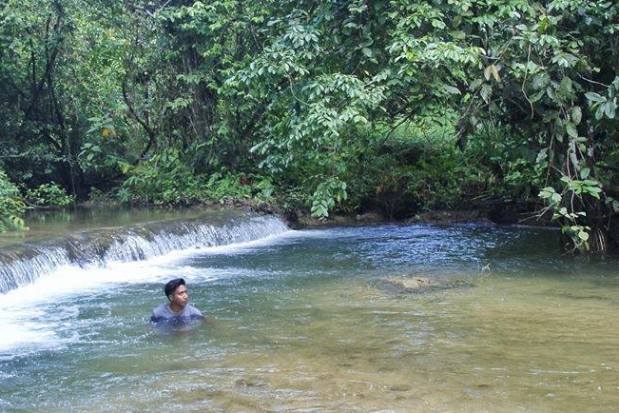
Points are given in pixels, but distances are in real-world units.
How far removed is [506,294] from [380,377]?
383cm

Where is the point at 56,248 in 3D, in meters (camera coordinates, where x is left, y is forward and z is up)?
(3.72, 11.17, -0.62)

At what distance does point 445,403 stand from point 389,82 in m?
5.39

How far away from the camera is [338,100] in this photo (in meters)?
10.5

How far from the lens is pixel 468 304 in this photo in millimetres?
8809

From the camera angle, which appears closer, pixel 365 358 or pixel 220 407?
pixel 220 407

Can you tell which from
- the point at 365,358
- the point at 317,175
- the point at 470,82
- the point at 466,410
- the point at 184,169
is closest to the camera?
the point at 466,410

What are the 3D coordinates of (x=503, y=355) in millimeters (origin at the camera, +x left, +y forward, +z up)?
(-1578, 6652, -1226)

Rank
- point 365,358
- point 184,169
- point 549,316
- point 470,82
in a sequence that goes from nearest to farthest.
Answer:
point 365,358 → point 549,316 → point 470,82 → point 184,169

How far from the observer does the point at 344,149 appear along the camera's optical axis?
15.4 meters

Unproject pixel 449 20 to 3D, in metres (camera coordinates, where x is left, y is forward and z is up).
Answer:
(-1.75, 10.24, 2.36)

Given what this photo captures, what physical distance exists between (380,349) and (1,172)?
9.82m

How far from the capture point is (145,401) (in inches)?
214

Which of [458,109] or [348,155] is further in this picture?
[348,155]

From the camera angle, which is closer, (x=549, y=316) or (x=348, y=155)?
(x=549, y=316)

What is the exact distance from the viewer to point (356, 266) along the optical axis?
11.6 m

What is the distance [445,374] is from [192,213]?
11671mm

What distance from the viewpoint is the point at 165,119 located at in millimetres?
19808

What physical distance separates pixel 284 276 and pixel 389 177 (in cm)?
680

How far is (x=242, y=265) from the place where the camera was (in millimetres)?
11953

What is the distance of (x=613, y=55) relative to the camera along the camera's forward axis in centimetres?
1027

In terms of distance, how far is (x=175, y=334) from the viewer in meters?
7.37

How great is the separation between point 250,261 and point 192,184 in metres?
6.76
